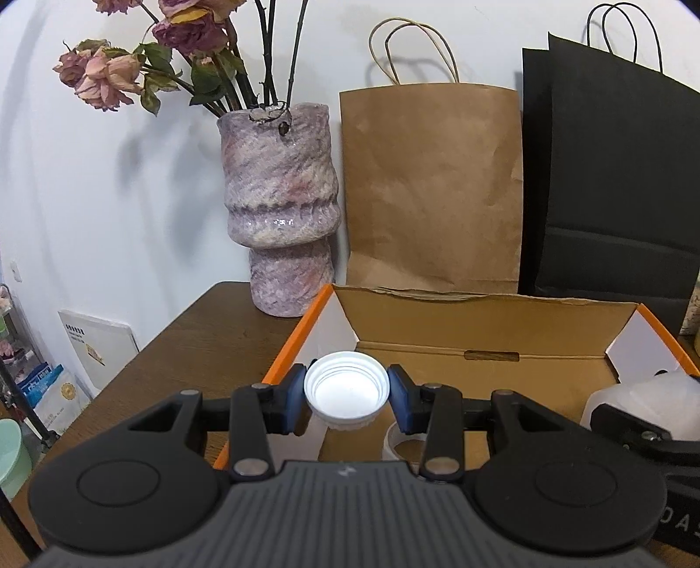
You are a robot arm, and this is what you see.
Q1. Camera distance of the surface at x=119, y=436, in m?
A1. That's 0.059 m.

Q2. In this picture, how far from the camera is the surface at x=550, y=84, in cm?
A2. The surface at x=550, y=84 sits about 21.6 cm away.

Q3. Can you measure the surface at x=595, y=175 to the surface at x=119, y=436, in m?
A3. About 0.375 m.

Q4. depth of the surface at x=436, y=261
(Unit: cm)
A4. The surface at x=436, y=261 sits about 35.1 cm away.

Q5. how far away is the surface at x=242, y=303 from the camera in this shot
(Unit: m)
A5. The camera is 0.426 m from the surface at x=242, y=303.

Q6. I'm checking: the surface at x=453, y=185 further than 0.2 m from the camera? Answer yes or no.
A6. Yes.

